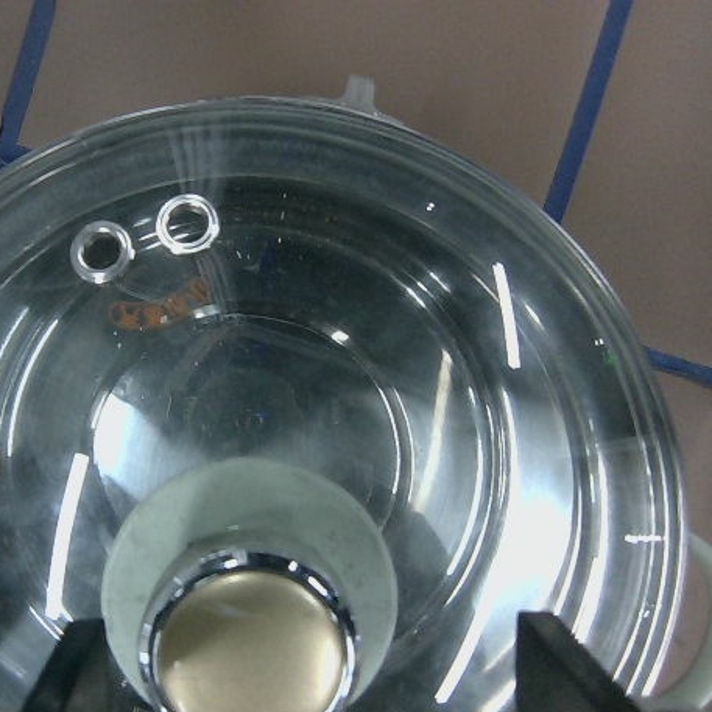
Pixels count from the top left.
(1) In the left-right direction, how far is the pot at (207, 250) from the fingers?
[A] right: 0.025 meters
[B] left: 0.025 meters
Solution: B
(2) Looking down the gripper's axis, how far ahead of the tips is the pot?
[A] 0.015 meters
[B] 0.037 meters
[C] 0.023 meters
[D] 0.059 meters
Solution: D
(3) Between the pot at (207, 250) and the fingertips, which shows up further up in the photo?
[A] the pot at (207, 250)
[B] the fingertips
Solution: A
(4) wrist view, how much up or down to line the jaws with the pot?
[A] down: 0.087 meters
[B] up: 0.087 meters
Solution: B
